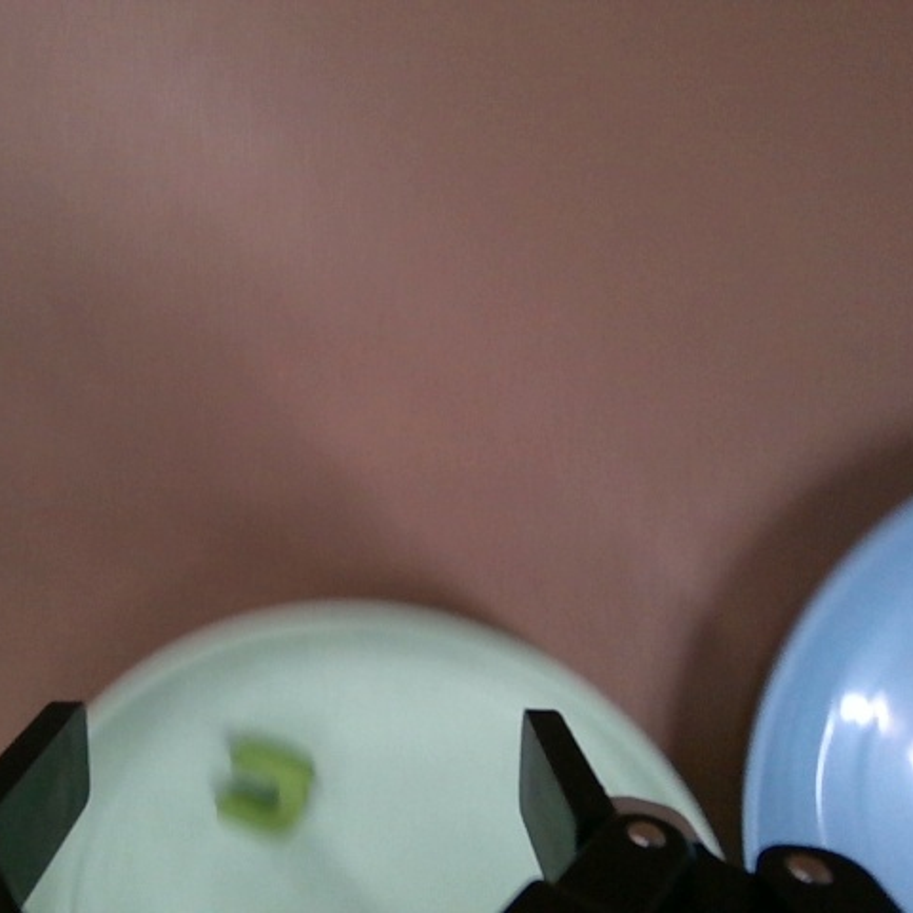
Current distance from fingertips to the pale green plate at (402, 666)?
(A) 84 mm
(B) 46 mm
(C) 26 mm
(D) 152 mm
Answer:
(B) 46 mm
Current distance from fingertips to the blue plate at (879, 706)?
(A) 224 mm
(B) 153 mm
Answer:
(B) 153 mm
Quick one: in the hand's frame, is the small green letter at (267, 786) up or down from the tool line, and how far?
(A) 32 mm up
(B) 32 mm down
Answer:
(B) 32 mm down
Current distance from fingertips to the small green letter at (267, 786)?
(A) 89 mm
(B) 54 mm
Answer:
(B) 54 mm
